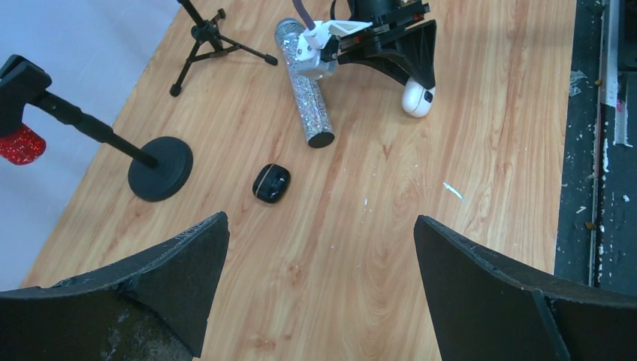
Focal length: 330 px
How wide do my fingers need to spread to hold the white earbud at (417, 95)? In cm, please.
4.0
